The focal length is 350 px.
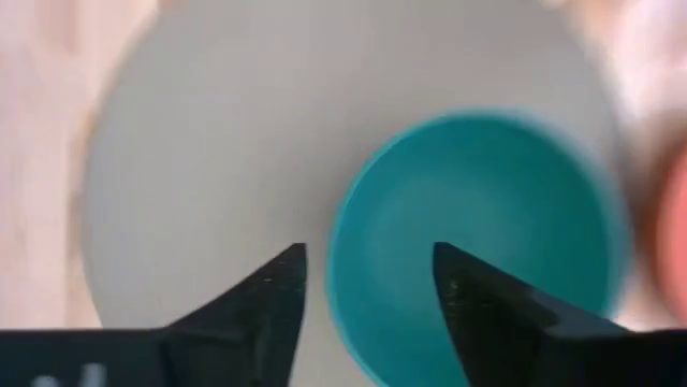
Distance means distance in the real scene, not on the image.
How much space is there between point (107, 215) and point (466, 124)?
222 millimetres

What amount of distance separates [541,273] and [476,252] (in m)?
0.040

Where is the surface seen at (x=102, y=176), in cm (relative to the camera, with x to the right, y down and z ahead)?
(-15.0, -1.2, 21.8)

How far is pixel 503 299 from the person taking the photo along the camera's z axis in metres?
0.069

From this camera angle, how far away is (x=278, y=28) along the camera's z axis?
0.751 ft

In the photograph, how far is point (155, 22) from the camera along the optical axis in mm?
220

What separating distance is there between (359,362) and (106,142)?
0.200m

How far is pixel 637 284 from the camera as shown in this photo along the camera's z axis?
25.4 cm

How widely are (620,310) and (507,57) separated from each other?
20.6 centimetres

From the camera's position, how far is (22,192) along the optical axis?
0.214m

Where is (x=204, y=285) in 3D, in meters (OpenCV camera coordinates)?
(-0.089, 0.058, 0.227)

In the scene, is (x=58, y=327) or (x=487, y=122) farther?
(x=58, y=327)

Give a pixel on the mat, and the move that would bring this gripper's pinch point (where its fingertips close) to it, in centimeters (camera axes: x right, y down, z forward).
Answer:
(193,161), offset (-10.5, -4.1, 11.5)

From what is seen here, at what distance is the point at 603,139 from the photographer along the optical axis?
0.856 feet

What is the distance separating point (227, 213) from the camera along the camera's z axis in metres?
0.228

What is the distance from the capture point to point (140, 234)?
0.221 meters

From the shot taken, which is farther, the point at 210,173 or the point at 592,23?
the point at 592,23

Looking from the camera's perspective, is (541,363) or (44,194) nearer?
(541,363)
